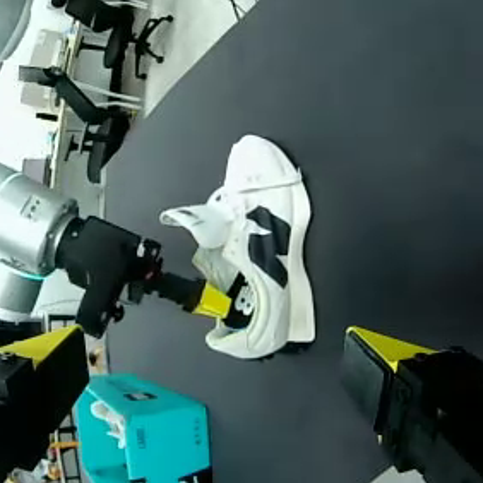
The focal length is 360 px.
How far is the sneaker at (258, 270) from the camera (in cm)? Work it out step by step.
Physical size: about 21.1 cm
Edges: (224, 181), (286, 343)
Size in pixels = sqrt((286 - 224)^2 + (343 - 181)^2) = 173 px
Distance = focal length * physical size / size in pixels = 360 * 21.1 / 173 = 43.9 cm
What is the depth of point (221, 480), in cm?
50.0
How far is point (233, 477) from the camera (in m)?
0.477
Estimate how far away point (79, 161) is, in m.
3.389
